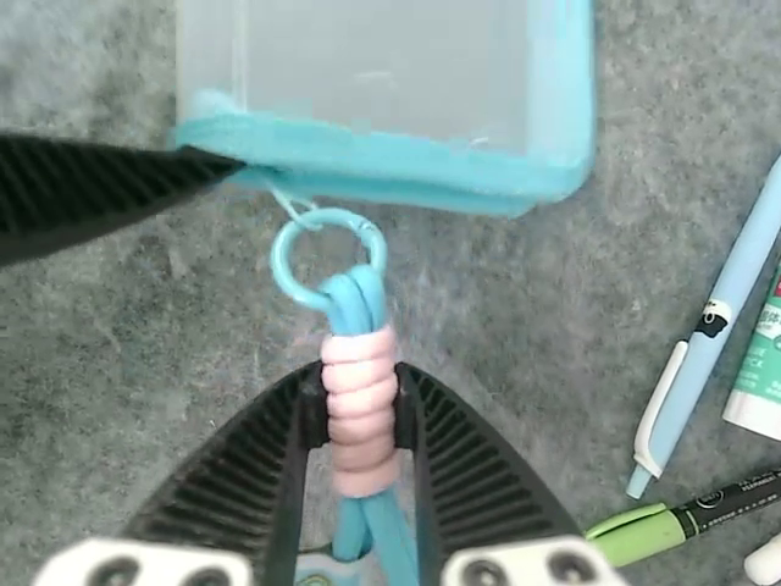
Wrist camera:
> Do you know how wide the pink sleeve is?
0.015 m
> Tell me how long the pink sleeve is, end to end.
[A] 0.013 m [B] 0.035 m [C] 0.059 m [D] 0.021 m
[B]
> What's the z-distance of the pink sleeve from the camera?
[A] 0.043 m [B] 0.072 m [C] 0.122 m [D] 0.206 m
[C]
